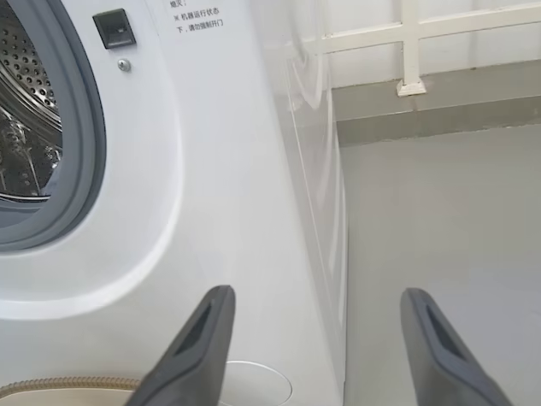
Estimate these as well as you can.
Operator: What is the distance between the camera and the white railing @ (527,8)? A rough figure will do. Say it as you would aloud.
Robot: Ninety centimetres
Operator: Give me the range from the camera to pixel (20,138). A rough figure will do. Say it as you would aloud.
Robot: Sixty-three centimetres
Operator: Which of these is closer to the viewer: pixel (448,262) or pixel (111,195)?
Robot: Pixel (111,195)
Operator: Do you think pixel (95,221) or pixel (158,135) is closer to the camera?
Robot: Pixel (158,135)
Operator: I need the actual distance from the white railing @ (527,8) to pixel (20,138), not the on-screen one. A rough figure will do. Say it as you would aloud.
Robot: One hundred three centimetres
Operator: Less than 40 centimetres between the lens and pixel (74,169)? (yes/no)
Robot: Yes
